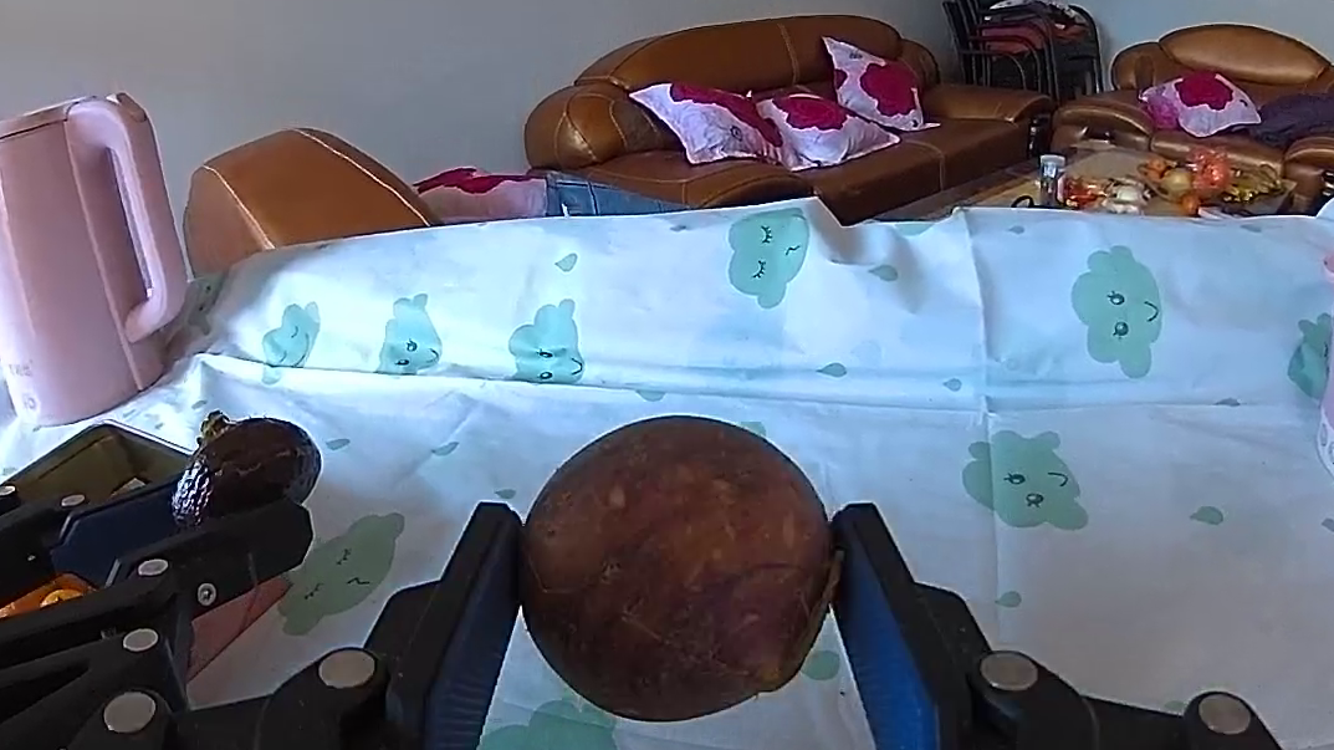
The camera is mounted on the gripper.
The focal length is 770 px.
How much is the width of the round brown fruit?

Just about 47 mm.

